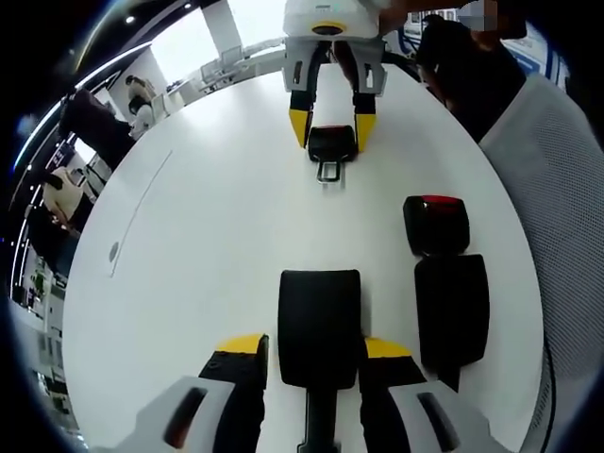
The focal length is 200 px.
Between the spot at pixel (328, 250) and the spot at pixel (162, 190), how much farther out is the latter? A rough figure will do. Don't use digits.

ten centimetres

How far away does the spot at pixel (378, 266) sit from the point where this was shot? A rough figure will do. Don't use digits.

fifteen centimetres

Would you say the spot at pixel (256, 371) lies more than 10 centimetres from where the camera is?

no

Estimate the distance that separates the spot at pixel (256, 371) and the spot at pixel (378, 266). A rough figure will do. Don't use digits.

twelve centimetres

